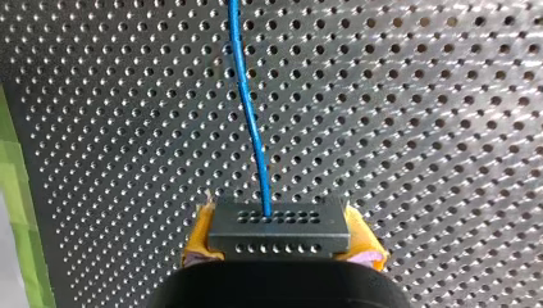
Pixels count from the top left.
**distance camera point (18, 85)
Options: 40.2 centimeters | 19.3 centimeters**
40.2 centimeters

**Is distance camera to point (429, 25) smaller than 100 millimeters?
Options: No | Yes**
No

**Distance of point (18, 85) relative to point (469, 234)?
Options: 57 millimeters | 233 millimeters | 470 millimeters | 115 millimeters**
470 millimeters

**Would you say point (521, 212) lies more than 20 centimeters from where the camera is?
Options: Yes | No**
Yes

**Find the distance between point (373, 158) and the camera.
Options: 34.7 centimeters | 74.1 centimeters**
34.7 centimeters

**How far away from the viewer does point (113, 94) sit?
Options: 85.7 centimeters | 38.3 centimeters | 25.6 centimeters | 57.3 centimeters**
38.3 centimeters

